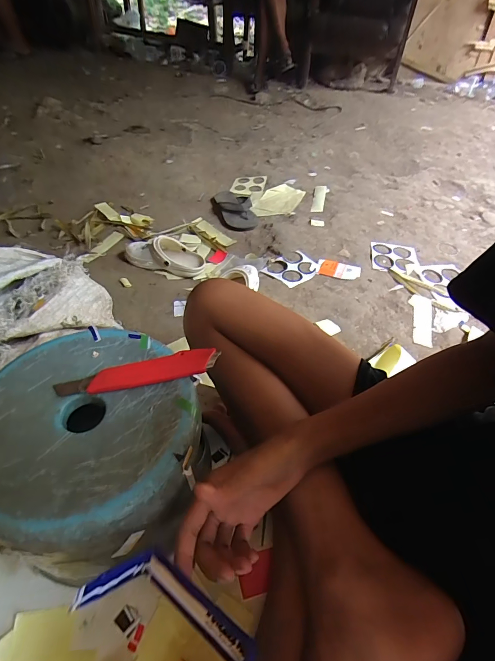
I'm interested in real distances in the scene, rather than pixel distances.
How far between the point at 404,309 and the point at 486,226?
561 mm

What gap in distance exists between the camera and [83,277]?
0.628 meters

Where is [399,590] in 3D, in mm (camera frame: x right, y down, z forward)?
(131, 225, 293)

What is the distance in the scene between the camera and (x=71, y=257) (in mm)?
624

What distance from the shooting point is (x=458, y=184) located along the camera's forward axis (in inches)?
53.33

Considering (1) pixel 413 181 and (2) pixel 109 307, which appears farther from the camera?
(1) pixel 413 181

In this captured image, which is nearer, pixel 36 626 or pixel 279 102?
pixel 36 626

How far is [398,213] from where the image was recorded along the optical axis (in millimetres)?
1147

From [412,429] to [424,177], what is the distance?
1355 millimetres

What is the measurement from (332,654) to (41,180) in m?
1.523

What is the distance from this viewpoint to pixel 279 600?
0.369 meters

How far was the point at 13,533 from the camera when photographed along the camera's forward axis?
0.887ft

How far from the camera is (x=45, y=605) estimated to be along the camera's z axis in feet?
1.203

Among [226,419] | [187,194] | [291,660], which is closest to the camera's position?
[291,660]

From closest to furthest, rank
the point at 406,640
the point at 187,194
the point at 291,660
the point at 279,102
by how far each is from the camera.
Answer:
the point at 406,640
the point at 291,660
the point at 187,194
the point at 279,102

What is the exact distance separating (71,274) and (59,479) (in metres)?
0.415

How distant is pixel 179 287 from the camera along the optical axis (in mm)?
916

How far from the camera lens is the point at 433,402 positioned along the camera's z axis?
0.364 metres

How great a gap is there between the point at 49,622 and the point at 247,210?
1107 millimetres

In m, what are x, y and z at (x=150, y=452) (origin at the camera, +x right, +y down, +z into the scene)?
(-0.091, 0.114, 0.317)

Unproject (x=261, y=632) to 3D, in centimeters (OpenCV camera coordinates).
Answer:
(1.4, 31.6, 35.6)

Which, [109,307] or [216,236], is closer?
[109,307]

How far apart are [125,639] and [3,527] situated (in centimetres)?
19.0
